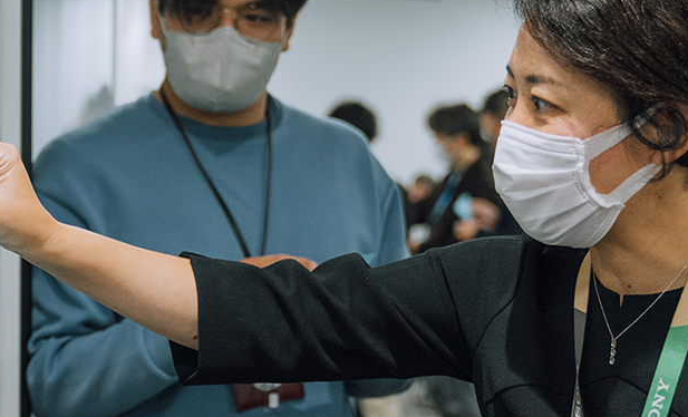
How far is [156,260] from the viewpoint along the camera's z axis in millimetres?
1039

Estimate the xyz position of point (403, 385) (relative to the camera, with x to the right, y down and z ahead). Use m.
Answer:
(0.08, 0.24, 1.50)

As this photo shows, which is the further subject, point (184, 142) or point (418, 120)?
point (418, 120)

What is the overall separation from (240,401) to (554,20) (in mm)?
563

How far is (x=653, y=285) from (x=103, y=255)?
0.49 metres

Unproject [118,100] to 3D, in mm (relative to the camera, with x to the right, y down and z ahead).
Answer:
(-897, -428, 4414)

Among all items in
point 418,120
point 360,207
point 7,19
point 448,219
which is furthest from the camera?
point 418,120

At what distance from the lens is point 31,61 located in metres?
1.26

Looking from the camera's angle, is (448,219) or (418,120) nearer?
(448,219)

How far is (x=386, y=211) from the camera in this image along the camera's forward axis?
4.93 ft

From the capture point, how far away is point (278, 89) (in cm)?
923

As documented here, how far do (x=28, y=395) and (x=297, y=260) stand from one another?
1.23 feet

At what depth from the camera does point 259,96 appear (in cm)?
139

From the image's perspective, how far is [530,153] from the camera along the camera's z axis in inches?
38.5

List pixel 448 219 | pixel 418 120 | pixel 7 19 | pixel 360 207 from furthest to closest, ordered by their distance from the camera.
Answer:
pixel 418 120, pixel 448 219, pixel 360 207, pixel 7 19

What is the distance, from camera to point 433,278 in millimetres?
1108

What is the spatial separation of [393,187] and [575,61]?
1.93 ft

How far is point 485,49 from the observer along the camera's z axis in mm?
9647

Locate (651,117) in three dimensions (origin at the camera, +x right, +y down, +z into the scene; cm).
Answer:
(25, -7, 97)

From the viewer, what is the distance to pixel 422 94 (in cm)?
952

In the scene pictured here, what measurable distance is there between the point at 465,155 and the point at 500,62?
497 cm

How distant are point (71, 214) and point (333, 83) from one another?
814 centimetres
